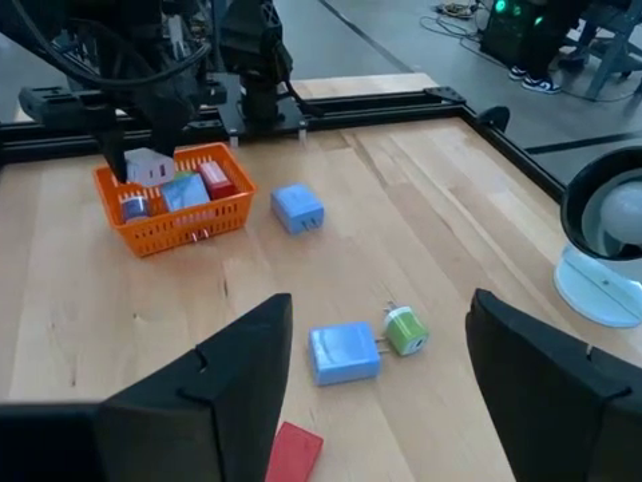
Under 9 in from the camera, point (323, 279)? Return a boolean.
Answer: false
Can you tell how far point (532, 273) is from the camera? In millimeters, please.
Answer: 503
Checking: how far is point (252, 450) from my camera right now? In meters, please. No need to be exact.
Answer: 0.08
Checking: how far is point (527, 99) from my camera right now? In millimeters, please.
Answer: 2970
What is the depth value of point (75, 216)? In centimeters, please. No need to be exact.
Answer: 52
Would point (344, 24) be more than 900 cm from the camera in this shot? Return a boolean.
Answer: false
